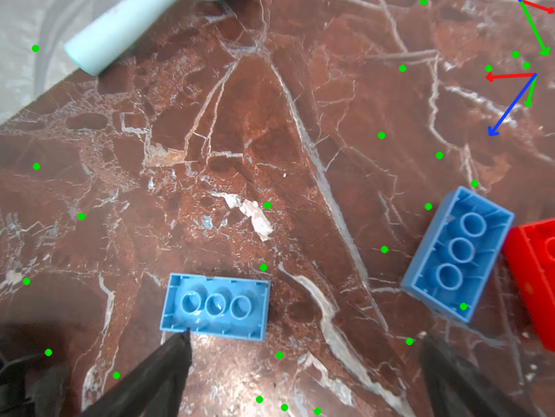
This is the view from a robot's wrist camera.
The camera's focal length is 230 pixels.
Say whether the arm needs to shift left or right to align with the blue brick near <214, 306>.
Left.
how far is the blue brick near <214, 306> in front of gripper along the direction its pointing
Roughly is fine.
5 cm.
